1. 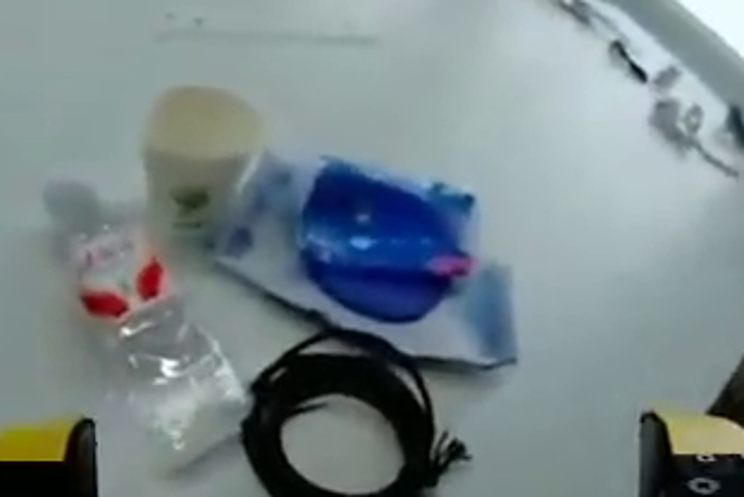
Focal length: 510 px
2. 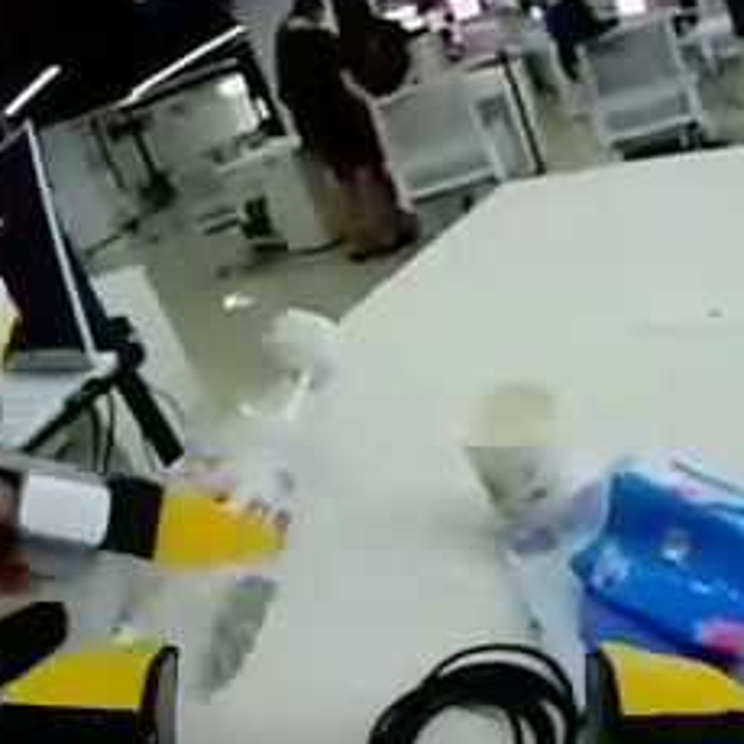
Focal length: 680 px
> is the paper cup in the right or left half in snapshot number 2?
Right.
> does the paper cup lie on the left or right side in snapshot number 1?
Left.
